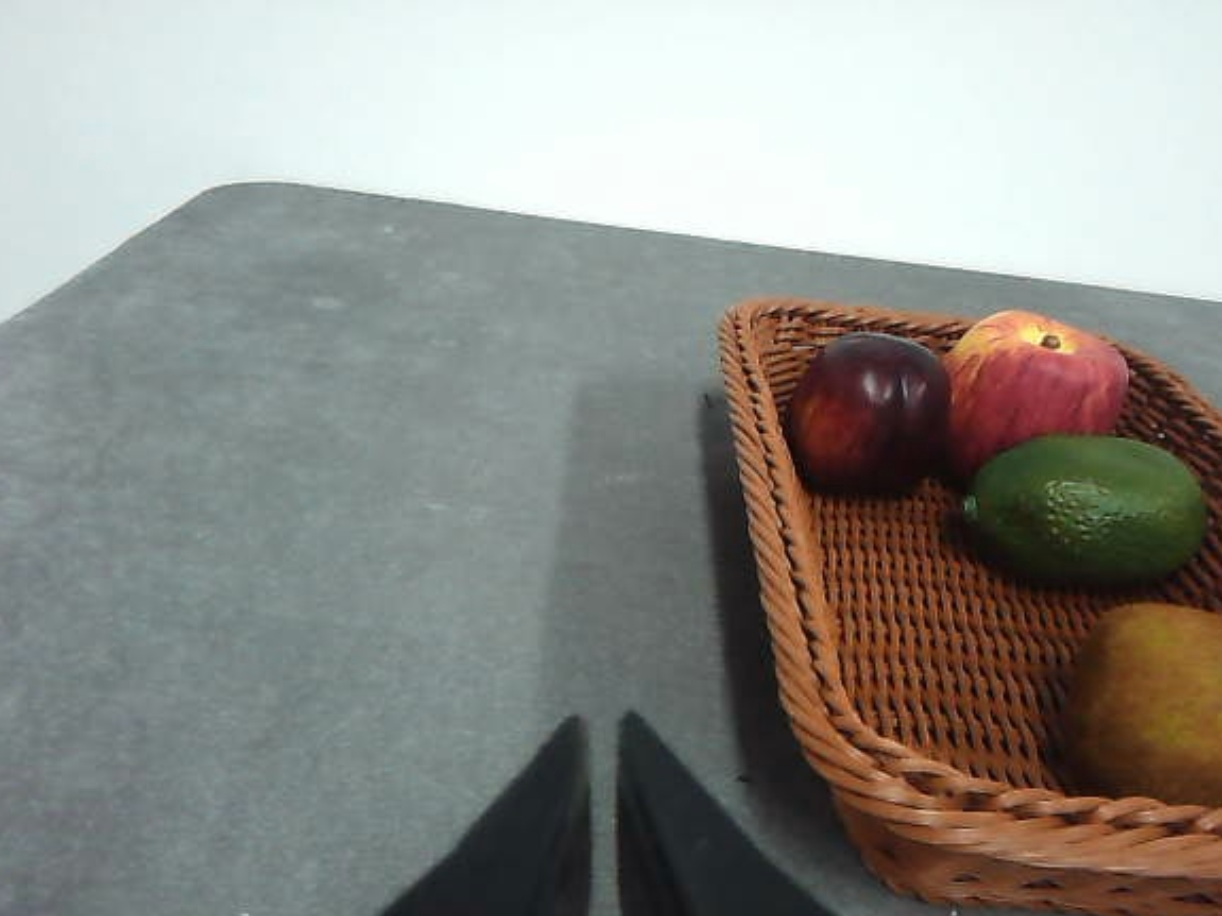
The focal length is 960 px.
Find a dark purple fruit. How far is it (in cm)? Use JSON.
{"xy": [870, 411], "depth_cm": 36.6}
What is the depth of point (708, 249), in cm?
69.0
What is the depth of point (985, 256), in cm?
72.2
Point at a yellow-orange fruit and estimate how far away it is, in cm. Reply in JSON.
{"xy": [1169, 704], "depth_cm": 24.6}
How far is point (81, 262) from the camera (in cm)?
72.2
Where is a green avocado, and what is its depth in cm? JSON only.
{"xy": [1082, 506], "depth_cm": 32.8}
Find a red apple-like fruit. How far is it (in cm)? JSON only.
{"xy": [1036, 381], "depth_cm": 36.6}
